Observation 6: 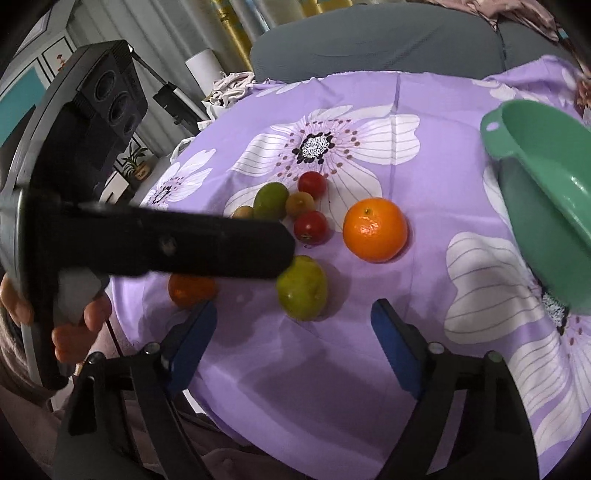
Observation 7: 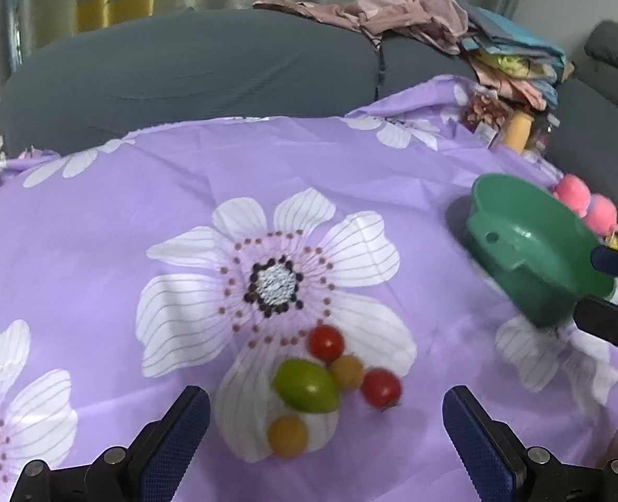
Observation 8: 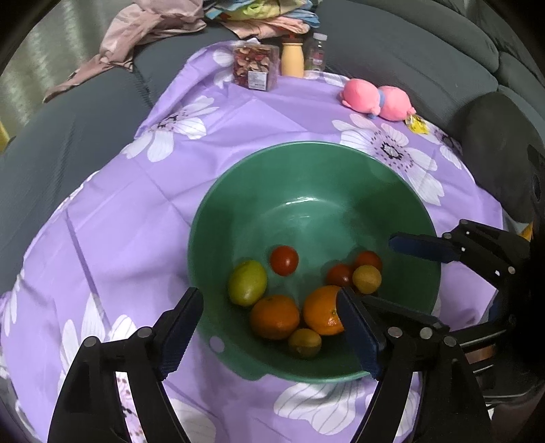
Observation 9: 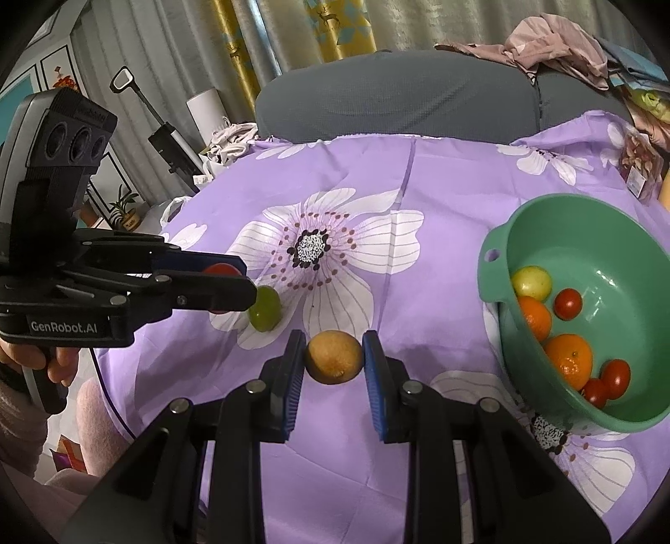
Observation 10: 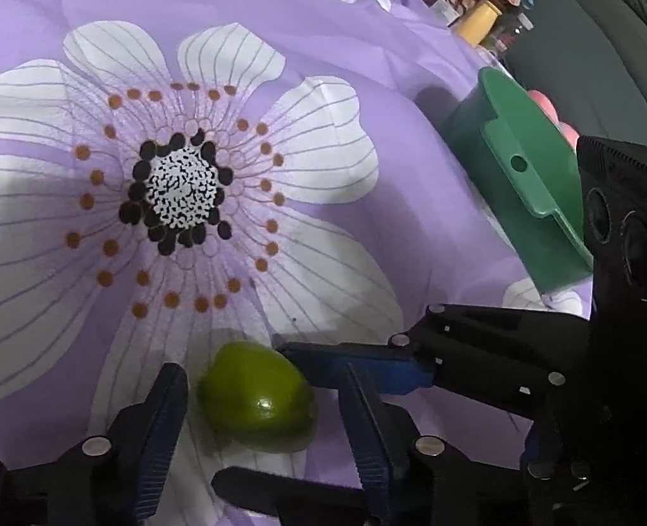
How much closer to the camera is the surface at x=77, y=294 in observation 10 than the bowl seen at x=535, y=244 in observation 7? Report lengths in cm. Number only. 25.2
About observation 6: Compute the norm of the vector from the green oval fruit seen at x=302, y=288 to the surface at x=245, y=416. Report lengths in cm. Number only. 9.4
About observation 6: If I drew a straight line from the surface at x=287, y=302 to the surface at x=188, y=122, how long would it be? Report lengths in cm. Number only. 146.7
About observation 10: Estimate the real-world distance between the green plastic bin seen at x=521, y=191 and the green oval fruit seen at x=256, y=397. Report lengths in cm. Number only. 18.8
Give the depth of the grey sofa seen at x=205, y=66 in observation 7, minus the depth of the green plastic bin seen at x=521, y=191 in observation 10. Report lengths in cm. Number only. 27.3
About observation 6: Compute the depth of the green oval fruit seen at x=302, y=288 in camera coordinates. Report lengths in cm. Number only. 13.2
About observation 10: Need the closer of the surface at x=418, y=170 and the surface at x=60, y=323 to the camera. surface at x=60, y=323
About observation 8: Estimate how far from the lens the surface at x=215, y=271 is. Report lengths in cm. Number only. 16.9
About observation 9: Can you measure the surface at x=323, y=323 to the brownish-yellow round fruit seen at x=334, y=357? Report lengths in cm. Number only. 12.5
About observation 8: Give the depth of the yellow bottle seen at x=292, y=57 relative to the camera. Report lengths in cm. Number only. 43.4
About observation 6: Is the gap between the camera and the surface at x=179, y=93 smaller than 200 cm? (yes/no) Yes
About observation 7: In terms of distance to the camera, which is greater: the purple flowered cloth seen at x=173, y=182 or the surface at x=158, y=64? surface at x=158, y=64
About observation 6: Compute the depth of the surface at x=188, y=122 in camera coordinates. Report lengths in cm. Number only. 116.8
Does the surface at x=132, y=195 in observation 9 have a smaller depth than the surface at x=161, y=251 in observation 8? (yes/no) No
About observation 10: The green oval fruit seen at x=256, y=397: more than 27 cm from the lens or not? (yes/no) No
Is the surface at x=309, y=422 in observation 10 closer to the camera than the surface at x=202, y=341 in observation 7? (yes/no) Yes
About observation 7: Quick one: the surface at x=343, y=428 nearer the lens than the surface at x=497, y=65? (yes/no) Yes
